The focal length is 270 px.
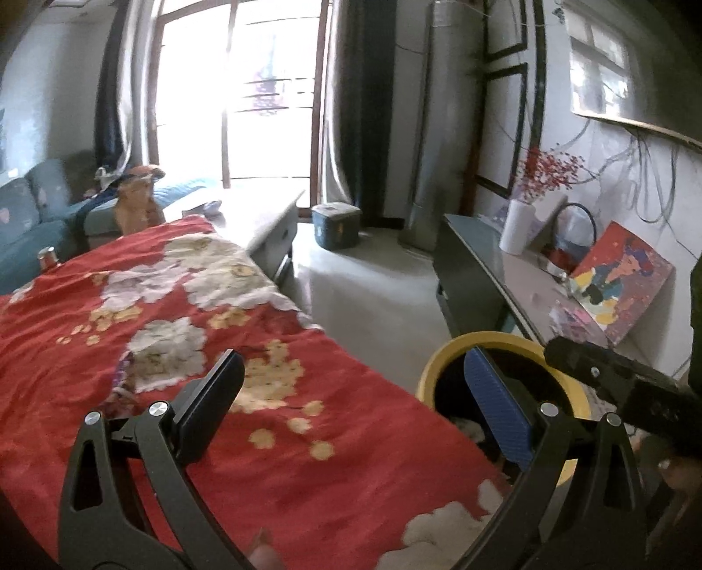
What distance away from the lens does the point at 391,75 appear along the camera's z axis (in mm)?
1442

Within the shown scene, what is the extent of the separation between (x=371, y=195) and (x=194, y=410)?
198.6 centimetres

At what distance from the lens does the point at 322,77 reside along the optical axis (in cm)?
165.1

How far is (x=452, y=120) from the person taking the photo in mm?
1347

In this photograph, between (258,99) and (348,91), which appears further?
(258,99)

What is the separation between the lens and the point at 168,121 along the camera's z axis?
1.755m

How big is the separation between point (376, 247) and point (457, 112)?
3.514ft

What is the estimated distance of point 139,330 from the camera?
248 millimetres

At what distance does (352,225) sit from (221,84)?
1693 mm

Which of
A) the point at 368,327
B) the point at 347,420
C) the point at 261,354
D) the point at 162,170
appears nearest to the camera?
the point at 347,420

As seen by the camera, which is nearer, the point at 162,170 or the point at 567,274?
the point at 567,274

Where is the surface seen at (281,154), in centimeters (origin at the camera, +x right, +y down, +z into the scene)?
(-59.2, -111.7, 207.0)

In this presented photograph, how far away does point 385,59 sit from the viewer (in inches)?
53.65

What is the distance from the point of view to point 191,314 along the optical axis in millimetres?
277

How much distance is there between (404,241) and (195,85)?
7.542ft

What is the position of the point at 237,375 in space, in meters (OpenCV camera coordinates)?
(-0.046, 0.037, 0.098)

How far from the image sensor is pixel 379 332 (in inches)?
45.50

